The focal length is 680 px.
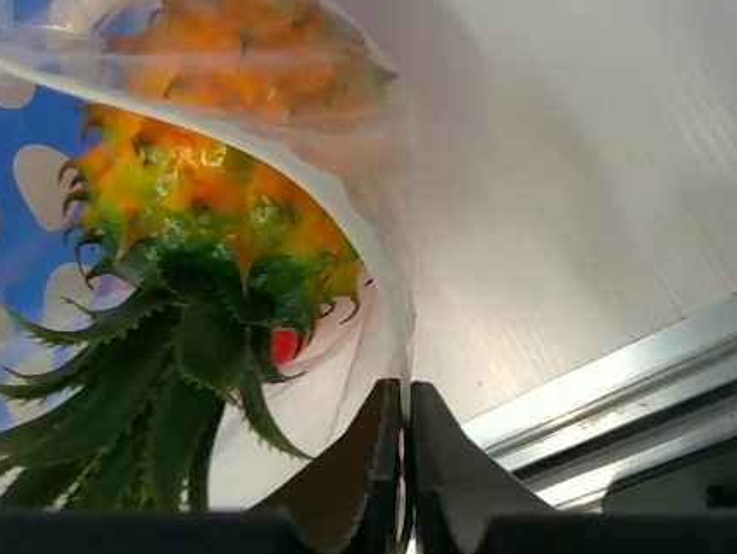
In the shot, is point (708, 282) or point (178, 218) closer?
point (178, 218)

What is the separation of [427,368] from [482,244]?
0.069 metres

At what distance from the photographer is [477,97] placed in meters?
0.296

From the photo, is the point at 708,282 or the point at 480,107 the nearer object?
the point at 708,282

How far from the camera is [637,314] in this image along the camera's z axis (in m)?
0.277

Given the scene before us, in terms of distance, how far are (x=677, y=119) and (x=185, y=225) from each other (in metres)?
0.188

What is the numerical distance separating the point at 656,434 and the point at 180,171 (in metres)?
0.220

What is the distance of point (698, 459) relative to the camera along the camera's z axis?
269mm

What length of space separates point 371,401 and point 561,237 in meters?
0.183

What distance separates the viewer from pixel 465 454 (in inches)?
3.92

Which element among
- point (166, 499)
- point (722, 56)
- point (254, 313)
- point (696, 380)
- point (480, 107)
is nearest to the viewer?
point (166, 499)

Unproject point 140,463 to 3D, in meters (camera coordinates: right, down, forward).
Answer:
(-0.064, 0.053, 0.192)

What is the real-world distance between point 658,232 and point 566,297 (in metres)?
0.047

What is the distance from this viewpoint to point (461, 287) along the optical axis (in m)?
0.315

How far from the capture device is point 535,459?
0.310 m

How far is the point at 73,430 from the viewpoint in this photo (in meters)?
0.191

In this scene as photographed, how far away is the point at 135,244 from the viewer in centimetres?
20.7

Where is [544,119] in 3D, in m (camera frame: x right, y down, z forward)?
(0.074, -0.066, 0.283)

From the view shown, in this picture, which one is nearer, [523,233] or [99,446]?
[99,446]

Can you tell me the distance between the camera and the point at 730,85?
247 millimetres

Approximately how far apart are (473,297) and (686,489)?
12.3 cm

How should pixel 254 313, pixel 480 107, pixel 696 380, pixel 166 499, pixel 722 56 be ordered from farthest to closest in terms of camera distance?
pixel 480 107 > pixel 696 380 > pixel 722 56 > pixel 254 313 > pixel 166 499

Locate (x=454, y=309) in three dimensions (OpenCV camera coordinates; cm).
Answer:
(4.1, 1.6, 31.9)
